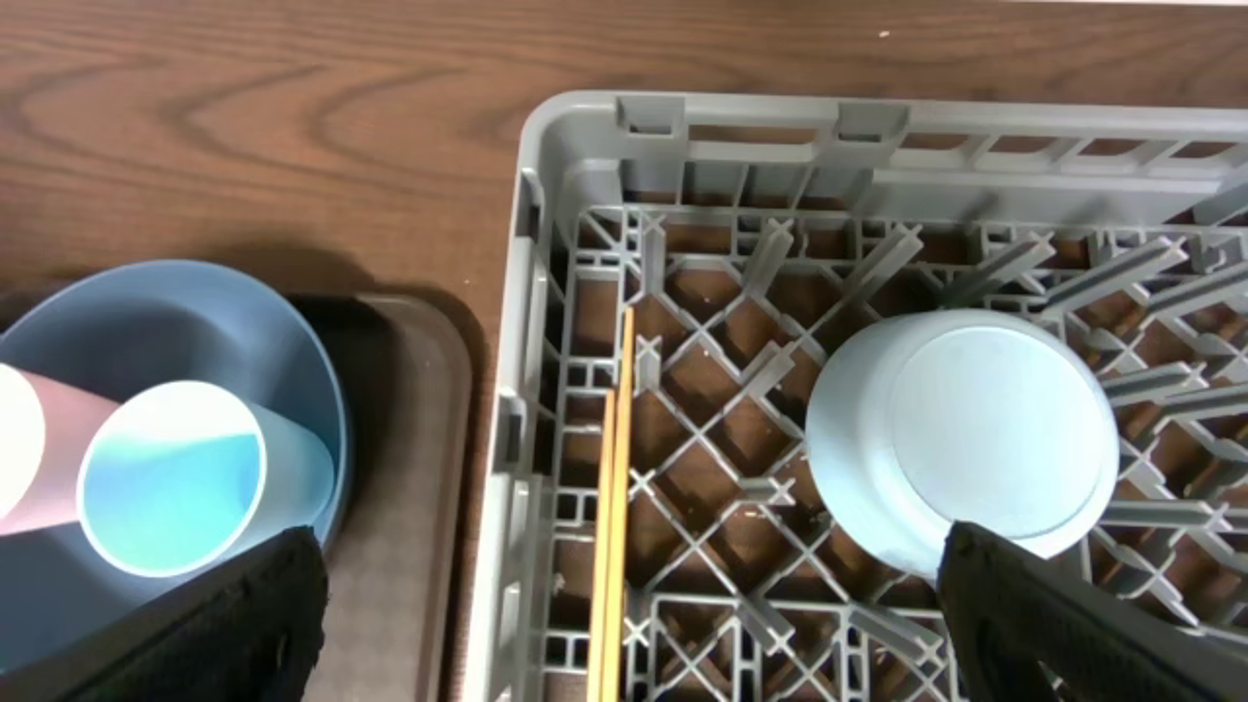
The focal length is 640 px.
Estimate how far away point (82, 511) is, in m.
0.249
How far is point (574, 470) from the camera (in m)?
0.324
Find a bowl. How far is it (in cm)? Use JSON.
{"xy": [158, 322], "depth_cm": 34.6}
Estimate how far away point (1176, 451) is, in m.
0.316
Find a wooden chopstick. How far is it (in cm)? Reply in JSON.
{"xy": [609, 416], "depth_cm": 31.8}
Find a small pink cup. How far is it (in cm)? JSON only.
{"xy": [53, 416], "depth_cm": 26.5}
